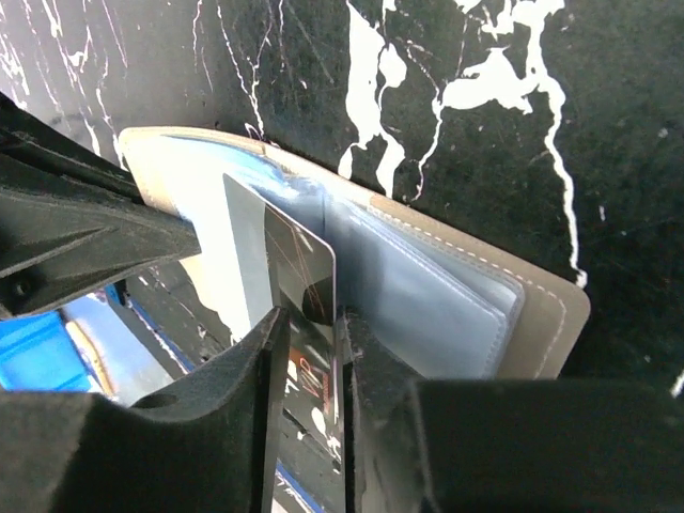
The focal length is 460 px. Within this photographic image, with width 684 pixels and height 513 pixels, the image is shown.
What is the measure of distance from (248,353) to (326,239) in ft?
0.166

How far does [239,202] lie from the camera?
0.148m

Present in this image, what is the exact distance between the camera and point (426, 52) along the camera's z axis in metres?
0.097

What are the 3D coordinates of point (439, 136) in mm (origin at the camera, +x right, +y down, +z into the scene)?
(22, -27, 104)

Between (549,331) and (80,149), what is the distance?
17.2 cm

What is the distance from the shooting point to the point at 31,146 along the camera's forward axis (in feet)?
0.520

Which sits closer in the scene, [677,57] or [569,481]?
[569,481]

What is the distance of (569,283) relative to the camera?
97 mm

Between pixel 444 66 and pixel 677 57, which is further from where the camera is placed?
pixel 444 66

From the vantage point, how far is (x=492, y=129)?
94 mm

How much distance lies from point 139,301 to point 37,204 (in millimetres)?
224

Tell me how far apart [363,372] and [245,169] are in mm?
81

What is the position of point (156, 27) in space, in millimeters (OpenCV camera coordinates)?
(-67, -83, 165)

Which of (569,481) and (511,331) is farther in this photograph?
(511,331)

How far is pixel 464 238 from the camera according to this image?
0.110 meters

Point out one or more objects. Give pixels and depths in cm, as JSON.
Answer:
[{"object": "credit card", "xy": [282, 258], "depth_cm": 14.5}]

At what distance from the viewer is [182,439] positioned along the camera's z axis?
0.051 metres

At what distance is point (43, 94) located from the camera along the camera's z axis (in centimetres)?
29.8
